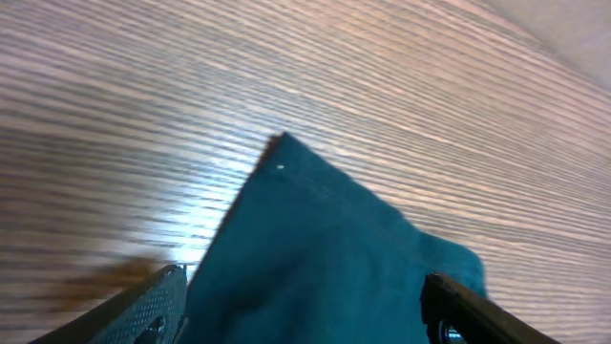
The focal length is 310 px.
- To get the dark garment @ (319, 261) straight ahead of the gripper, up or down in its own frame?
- Down
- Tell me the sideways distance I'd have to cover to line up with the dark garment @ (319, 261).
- 0.7 cm to the right
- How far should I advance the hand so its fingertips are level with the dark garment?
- Roughly 3.7 cm
